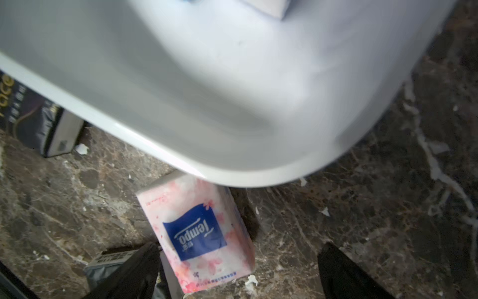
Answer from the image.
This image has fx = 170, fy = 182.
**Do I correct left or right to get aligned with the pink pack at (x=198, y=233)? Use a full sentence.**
To center on the pink pack at (x=198, y=233), the arm must translate left.

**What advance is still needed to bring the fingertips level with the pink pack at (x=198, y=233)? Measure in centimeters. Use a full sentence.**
The fingertips would come level with the pink pack at (x=198, y=233) after a forward move of 0.9 cm.

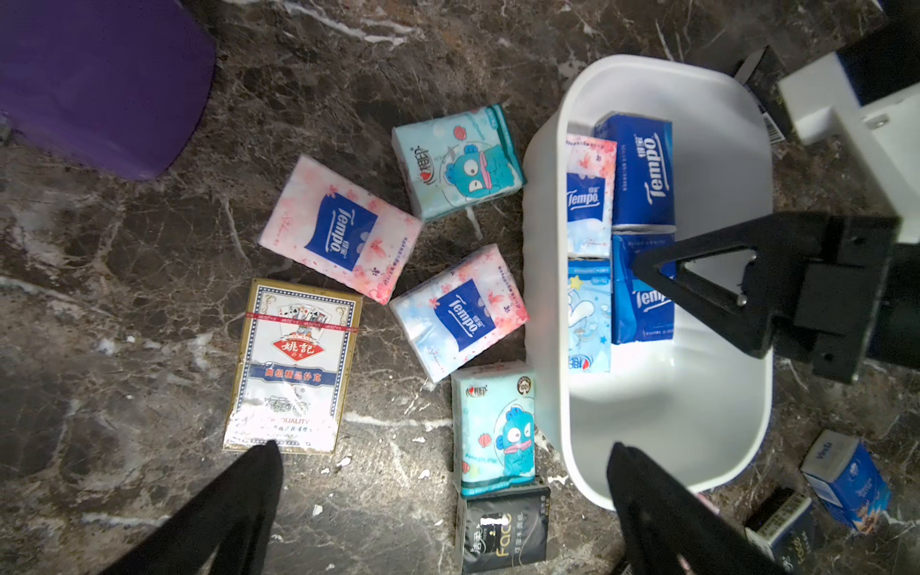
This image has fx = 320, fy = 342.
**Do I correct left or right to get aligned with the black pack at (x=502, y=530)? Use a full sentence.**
To center on the black pack at (x=502, y=530), the arm must translate right.

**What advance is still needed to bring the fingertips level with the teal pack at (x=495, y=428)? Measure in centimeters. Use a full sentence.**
The fingertips would come level with the teal pack at (x=495, y=428) after a forward move of 7.8 cm.

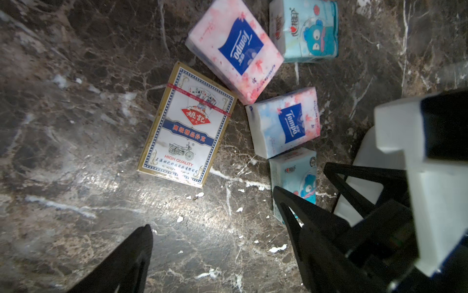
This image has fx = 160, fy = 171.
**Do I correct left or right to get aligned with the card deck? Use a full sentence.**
To center on the card deck, the arm must translate left.

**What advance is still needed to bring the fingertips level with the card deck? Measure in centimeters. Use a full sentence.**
The fingertips would come level with the card deck after a forward move of 6.8 cm.

